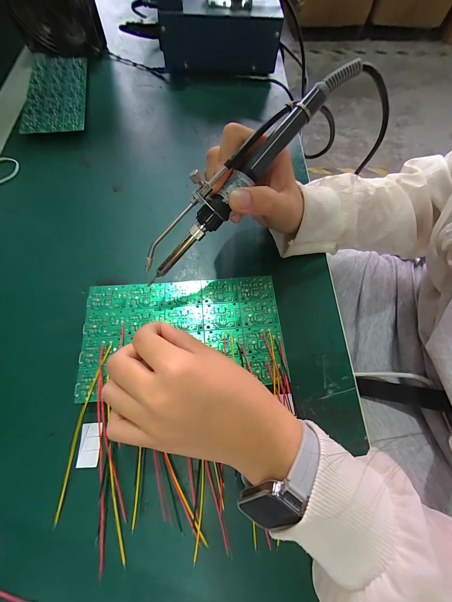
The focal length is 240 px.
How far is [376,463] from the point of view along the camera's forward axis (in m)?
0.169

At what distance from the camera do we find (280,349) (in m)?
0.216

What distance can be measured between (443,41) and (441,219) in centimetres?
220.2

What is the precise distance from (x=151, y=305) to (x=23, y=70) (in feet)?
1.474

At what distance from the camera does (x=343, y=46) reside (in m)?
1.430

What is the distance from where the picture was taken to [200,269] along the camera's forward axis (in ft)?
0.862

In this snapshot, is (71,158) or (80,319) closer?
(80,319)

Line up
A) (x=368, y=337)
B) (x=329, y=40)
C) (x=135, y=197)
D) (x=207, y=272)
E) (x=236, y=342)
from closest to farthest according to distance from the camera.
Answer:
(x=236, y=342) < (x=207, y=272) < (x=135, y=197) < (x=368, y=337) < (x=329, y=40)

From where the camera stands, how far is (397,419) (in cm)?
31.1

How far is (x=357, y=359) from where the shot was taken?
0.370 meters

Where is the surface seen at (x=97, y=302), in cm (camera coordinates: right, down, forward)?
(-11.8, 0.1, 22.7)

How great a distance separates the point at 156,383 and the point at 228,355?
0.082 meters

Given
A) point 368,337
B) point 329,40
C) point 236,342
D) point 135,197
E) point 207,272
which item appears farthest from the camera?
point 329,40

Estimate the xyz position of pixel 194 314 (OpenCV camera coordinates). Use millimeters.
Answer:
(-29, 13, 227)

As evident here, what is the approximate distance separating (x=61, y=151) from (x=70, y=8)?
253mm

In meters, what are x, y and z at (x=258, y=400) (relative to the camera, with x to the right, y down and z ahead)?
(0.021, 0.064, 0.156)

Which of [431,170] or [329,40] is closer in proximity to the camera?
[431,170]

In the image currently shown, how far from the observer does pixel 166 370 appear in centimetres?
14.6

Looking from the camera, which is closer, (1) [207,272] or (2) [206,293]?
(2) [206,293]

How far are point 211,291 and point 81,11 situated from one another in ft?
1.648

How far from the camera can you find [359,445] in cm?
20.1

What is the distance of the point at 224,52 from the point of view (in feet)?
1.245

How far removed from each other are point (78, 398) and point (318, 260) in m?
0.262
